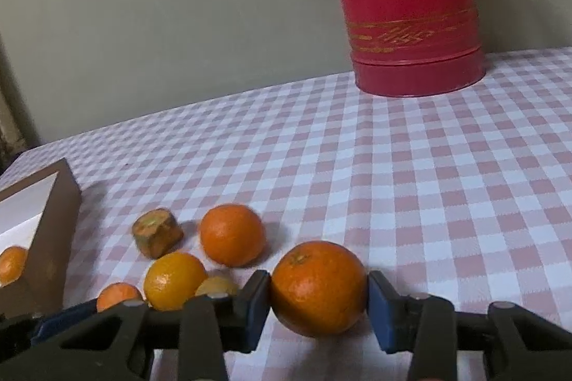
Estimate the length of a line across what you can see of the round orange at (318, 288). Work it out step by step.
Physical span ≈ 3.4 cm
Edges: (318, 241), (318, 336)
Apparent span = 336 - 241 = 95 px
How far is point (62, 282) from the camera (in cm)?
23.4
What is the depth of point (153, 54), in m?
0.54
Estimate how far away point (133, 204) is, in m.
0.32
